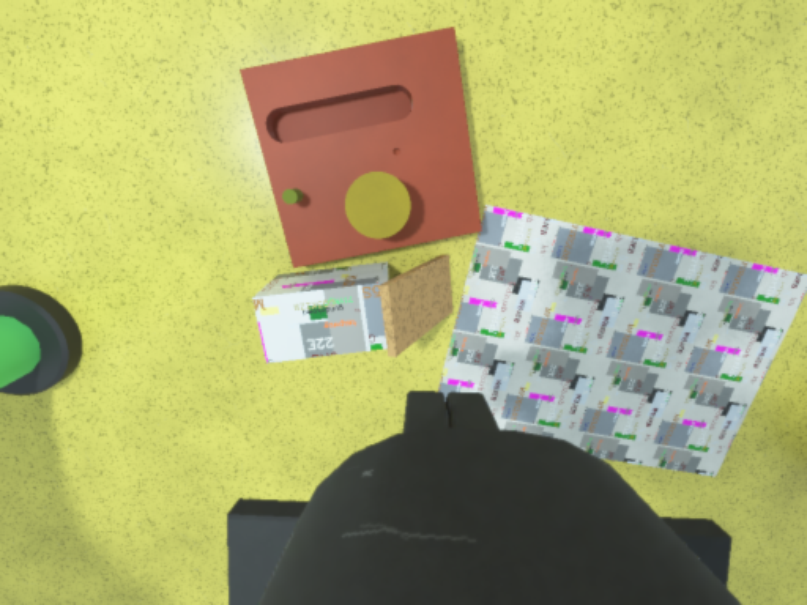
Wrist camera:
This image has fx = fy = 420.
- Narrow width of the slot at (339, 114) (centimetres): 2.2
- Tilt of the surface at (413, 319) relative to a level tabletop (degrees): 57
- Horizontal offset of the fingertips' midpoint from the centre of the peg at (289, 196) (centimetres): 10.9
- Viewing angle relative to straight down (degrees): 17
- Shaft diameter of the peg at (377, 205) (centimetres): 4.2
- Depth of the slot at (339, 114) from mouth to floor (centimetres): 1.9
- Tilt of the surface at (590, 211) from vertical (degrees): 90
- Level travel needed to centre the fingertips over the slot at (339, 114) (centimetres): 13.4
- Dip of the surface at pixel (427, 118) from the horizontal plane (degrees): 0
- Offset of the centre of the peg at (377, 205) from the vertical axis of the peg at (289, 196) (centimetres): 5.8
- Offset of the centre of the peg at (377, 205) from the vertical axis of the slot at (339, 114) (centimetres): 6.4
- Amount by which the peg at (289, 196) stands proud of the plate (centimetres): 2.2
